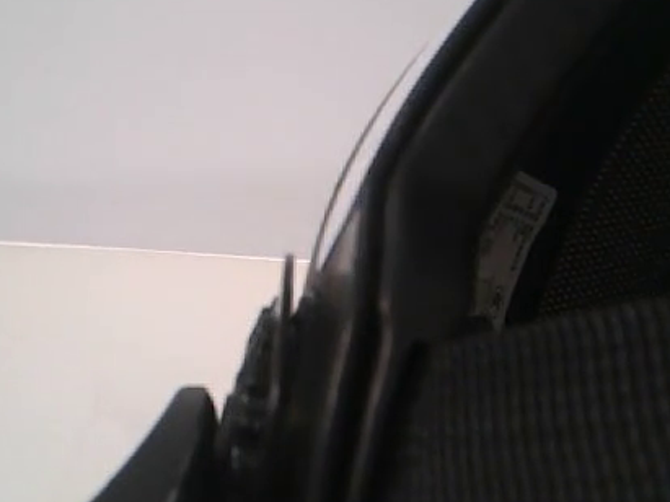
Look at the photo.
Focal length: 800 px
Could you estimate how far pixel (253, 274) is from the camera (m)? Around 1.031m.
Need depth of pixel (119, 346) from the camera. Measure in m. It's 1.083m away.
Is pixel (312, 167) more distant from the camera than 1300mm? nope
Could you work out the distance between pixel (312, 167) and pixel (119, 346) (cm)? Roughly 43.0cm.
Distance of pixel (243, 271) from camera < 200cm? yep
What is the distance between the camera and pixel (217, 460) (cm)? Roughly 9.9cm from the viewpoint.
